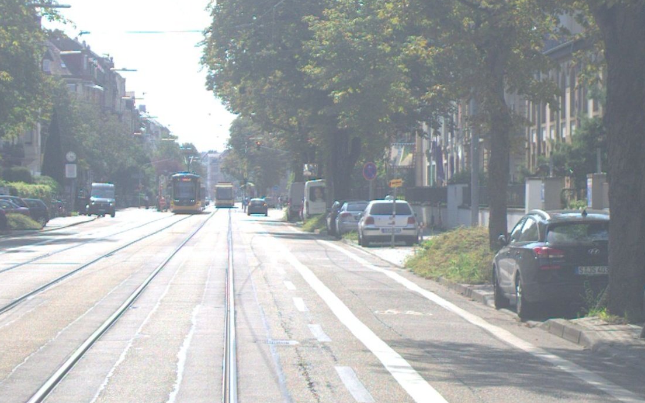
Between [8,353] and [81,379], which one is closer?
[81,379]

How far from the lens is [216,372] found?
17413 mm

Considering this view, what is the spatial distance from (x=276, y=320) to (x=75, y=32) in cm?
5130

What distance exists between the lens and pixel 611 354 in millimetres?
21900

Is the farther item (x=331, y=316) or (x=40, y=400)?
(x=331, y=316)

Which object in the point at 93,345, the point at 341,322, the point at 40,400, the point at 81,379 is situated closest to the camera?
the point at 40,400

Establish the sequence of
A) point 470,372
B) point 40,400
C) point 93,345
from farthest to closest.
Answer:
point 93,345 > point 470,372 > point 40,400

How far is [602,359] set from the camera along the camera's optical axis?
21142mm

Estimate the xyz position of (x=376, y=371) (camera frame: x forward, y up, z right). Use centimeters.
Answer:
(1790, -152, 49)

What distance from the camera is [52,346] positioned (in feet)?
65.1

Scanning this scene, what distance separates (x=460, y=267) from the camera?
3823cm

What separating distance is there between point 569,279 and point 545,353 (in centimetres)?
526

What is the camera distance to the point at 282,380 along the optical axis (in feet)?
54.9

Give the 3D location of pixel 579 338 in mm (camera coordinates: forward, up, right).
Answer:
(23889, -1624, 3060)

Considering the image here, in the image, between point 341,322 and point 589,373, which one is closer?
point 589,373

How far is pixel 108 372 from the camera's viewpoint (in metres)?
17.3

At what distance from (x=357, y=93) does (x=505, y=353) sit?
50.8 m

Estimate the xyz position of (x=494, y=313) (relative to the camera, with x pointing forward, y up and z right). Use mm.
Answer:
(28313, -1578, 2429)

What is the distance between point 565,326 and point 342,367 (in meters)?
7.49

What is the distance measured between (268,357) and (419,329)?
207 inches

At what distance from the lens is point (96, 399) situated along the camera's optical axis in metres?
15.0

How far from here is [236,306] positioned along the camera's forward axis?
27610mm

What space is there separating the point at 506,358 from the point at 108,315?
705 cm
